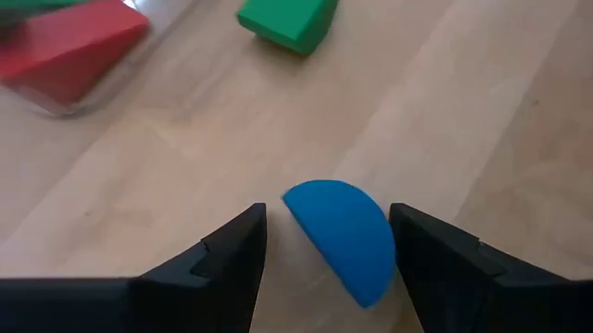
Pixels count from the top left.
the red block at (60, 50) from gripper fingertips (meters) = 0.13
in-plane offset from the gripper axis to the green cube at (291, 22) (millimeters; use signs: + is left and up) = [13, 70]
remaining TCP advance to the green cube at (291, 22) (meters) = 0.03
